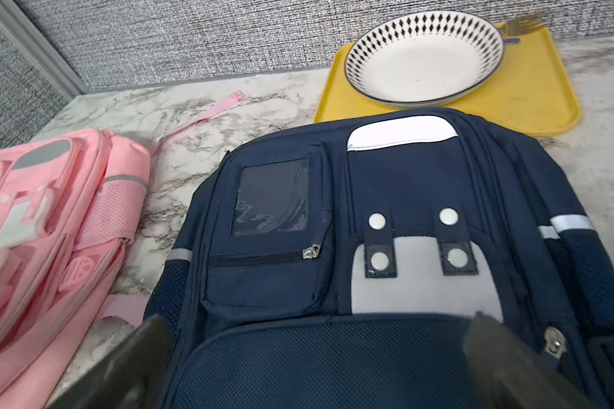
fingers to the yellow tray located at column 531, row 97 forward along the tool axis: 0.307 m
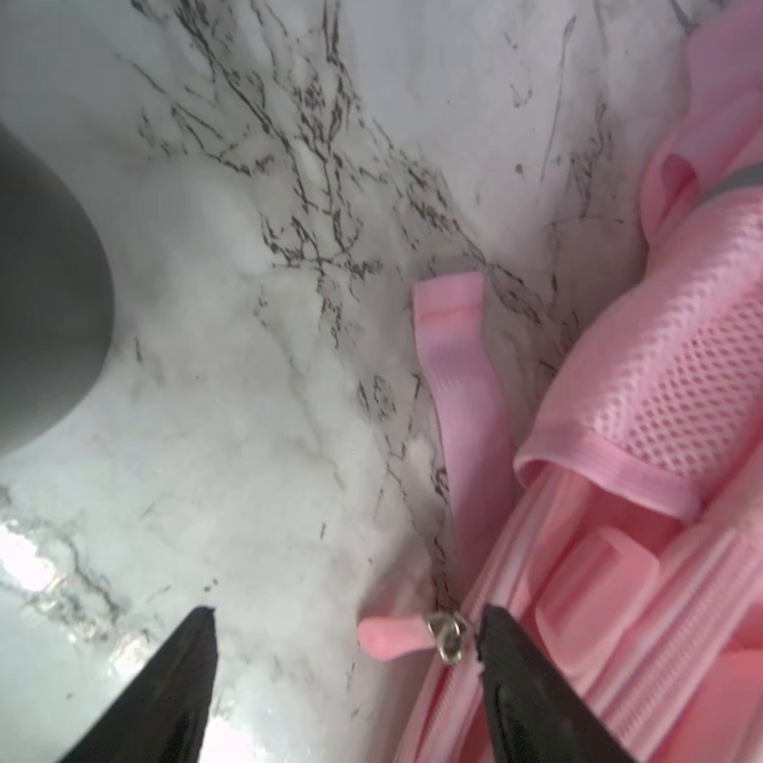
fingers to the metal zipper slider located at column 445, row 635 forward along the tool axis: 0.019 m
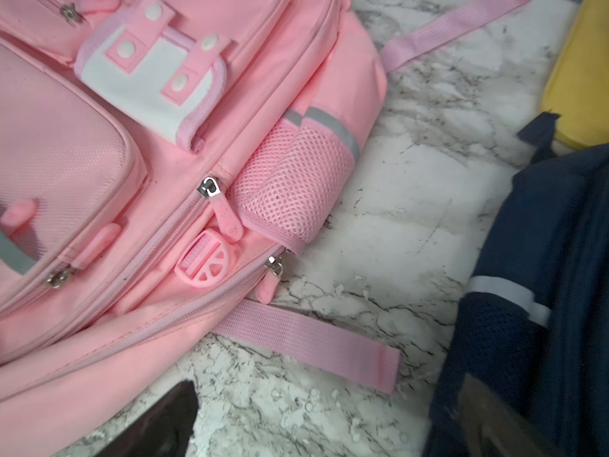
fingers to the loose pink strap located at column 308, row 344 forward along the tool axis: 0.074 m
